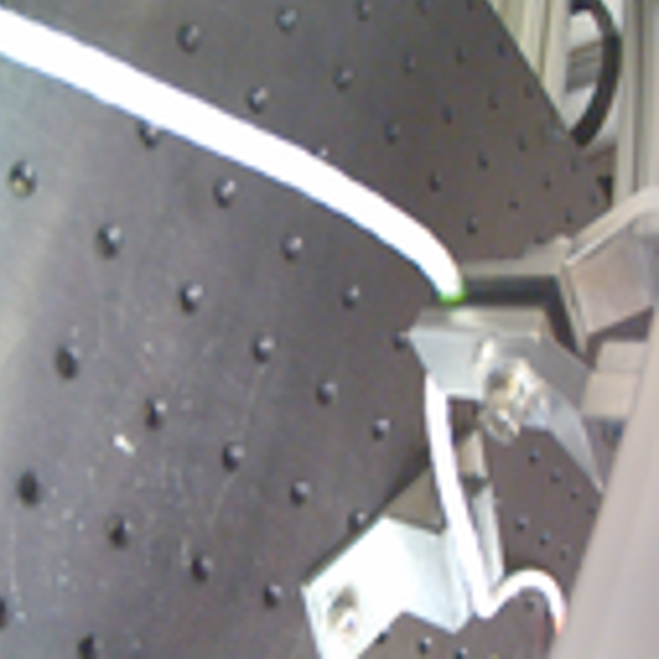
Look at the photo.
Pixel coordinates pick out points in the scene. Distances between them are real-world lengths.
Between point 391,371 and point 433,609, what's the distance?
6.2 cm
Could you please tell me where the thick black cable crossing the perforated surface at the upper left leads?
That cable is white, and it leads to a metal bracket.
For this image, determine the depth of the clip seen at 412,573.
17.4 cm
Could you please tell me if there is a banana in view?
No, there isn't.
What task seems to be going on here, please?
Seemingly routing or securing a cable.
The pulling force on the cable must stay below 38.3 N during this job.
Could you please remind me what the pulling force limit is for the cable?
38.3 N
